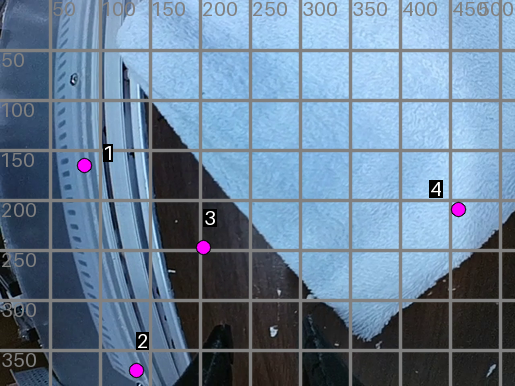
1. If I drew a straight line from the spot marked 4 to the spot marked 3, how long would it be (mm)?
117
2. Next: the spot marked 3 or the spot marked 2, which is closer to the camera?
spot marked 3
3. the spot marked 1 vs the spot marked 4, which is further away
spot marked 1
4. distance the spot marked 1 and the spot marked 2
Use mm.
187
